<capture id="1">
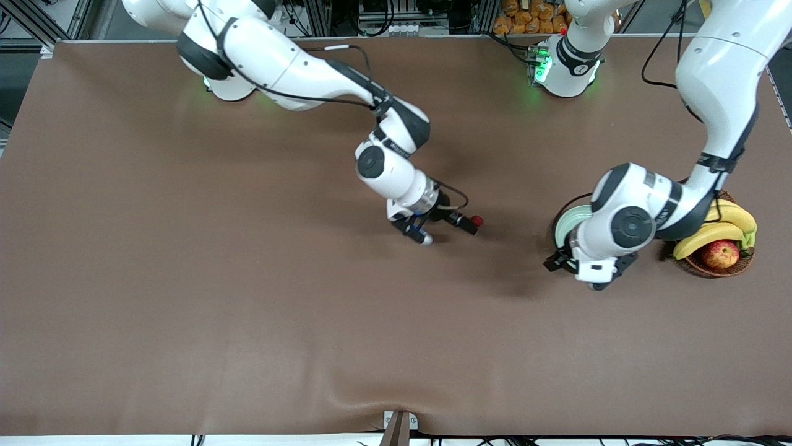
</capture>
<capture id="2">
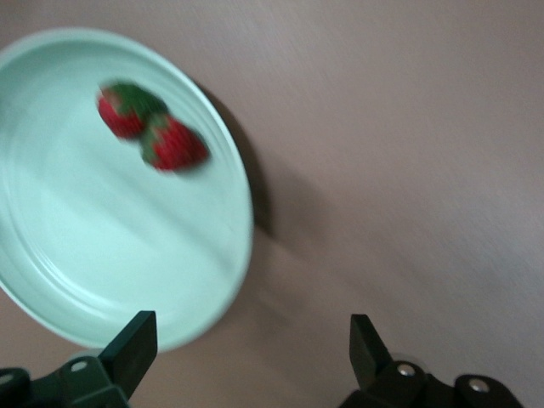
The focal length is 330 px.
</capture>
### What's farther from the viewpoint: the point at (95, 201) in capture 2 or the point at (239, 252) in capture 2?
The point at (95, 201) in capture 2

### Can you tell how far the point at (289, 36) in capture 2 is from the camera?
18 centimeters

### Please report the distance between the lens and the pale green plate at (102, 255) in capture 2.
23 centimeters

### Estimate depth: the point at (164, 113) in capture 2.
20 centimeters

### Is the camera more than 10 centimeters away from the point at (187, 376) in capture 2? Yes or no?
Yes

